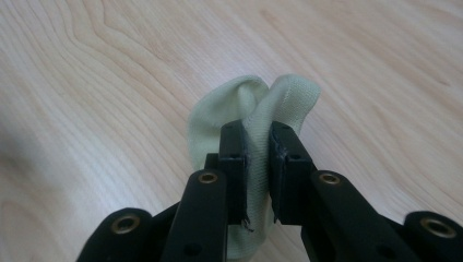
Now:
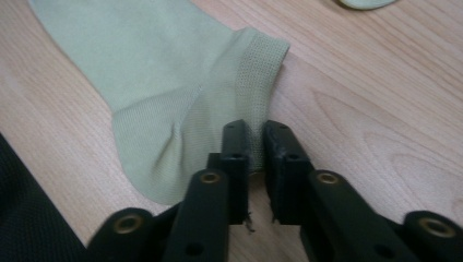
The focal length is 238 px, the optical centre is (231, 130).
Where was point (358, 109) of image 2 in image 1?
out of view
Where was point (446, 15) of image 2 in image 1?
out of view
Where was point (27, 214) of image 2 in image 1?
out of view
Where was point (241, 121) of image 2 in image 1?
moved
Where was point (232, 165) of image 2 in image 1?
on the gripper
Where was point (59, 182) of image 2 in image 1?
out of view
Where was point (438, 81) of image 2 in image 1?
out of view
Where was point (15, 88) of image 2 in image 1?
out of view
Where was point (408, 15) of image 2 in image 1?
out of view
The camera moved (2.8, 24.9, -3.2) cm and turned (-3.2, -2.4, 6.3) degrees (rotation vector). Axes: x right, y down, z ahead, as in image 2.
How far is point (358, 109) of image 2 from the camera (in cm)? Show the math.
In image 1: out of view, so can't triangulate
Depth ≈ 11.7 cm
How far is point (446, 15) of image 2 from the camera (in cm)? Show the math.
In image 1: out of view, so can't triangulate
Depth ≈ 13.0 cm
